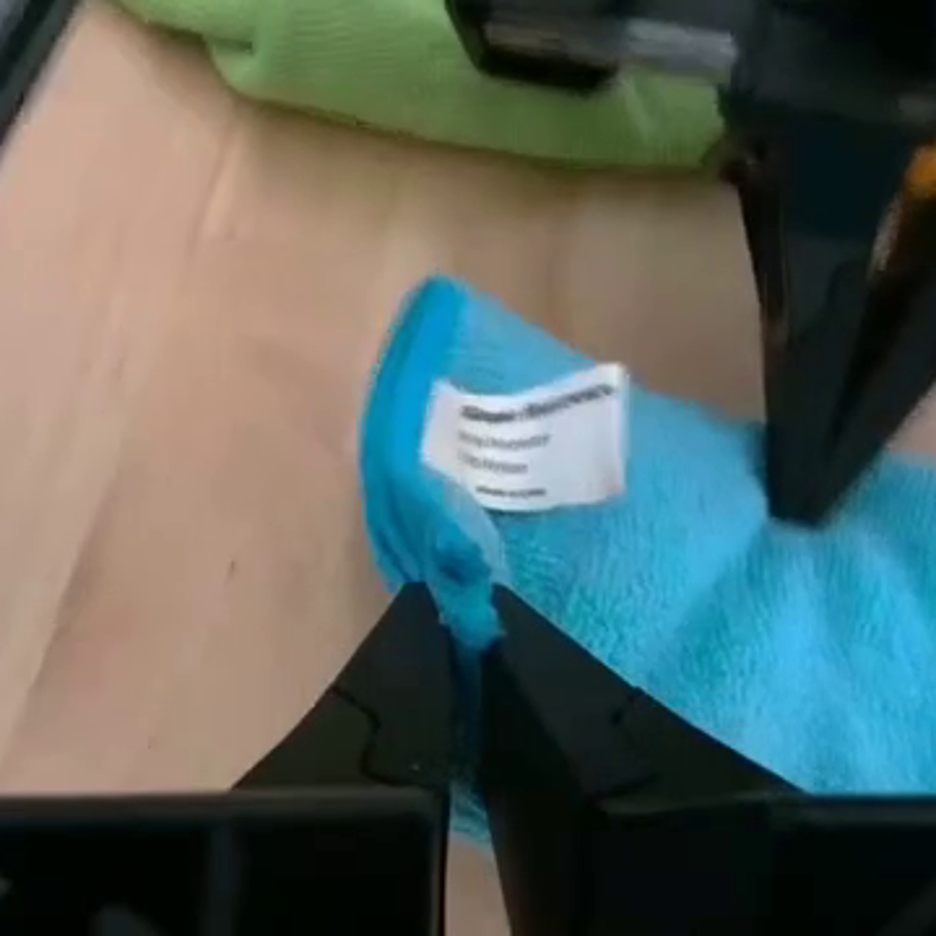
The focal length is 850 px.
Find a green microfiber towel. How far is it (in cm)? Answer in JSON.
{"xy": [360, 61], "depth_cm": 20.0}
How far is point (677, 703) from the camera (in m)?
0.147
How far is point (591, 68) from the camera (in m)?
0.188
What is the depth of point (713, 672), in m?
0.151
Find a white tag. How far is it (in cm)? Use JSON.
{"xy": [529, 445], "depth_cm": 15.3}
